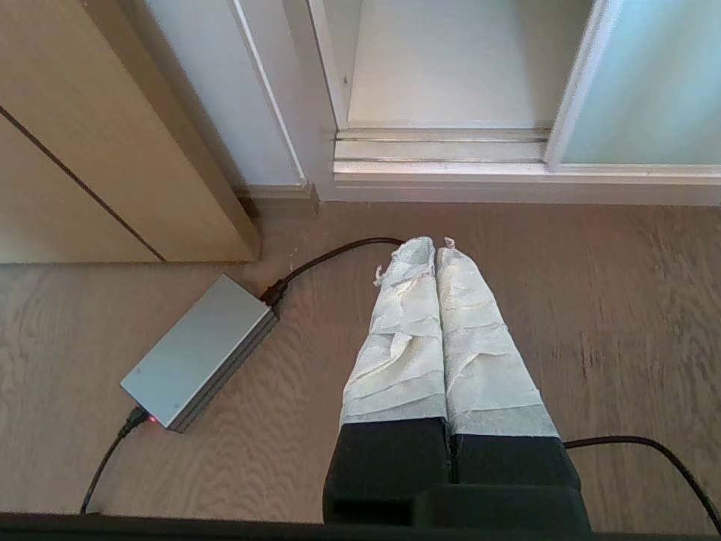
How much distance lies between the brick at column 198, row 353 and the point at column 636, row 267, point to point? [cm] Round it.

68 cm.

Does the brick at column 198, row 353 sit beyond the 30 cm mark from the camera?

Yep.

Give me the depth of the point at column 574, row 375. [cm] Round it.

70 cm.

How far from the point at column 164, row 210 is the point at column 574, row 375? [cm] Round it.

62 cm.

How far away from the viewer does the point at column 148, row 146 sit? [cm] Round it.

54 cm.

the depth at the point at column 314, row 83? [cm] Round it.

69 cm.

